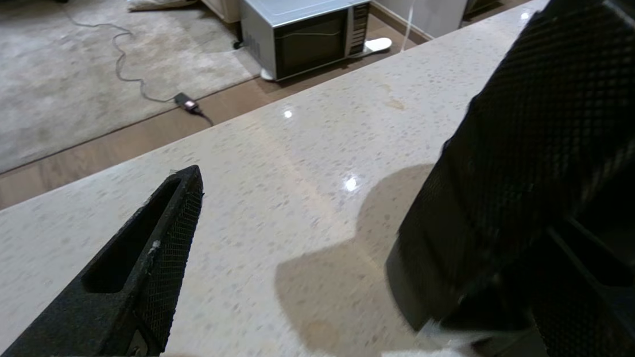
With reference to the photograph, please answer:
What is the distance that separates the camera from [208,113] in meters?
1.523

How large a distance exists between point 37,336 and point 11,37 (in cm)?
239.8

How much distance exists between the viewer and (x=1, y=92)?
156.5 centimetres

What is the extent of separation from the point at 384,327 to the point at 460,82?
235mm

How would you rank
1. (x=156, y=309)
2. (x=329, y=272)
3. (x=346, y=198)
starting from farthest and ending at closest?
(x=346, y=198) > (x=329, y=272) > (x=156, y=309)

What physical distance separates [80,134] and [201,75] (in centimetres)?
55.4

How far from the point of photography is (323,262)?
0.218 metres

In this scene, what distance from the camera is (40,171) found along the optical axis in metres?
1.311

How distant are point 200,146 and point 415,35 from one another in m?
1.796

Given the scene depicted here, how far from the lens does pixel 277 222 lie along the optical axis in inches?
9.25

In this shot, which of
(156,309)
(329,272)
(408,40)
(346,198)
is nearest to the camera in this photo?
(156,309)

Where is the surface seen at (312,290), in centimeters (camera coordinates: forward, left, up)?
(20.7, 0.3, -6.3)

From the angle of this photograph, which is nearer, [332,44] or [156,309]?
[156,309]

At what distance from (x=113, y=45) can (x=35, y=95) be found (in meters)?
0.435

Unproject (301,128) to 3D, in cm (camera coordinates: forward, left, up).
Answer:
(29.2, 1.3, 3.9)

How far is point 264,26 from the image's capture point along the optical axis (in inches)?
58.88

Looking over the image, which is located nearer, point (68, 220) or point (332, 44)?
point (68, 220)

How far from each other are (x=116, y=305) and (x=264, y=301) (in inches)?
5.42

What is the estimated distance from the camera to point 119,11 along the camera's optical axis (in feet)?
6.546

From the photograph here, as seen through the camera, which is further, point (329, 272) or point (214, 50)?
point (214, 50)

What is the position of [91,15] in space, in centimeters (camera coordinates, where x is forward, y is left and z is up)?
(197.0, 120.3, 86.9)

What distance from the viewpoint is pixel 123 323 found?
2.72 inches

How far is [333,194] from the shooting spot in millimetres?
252
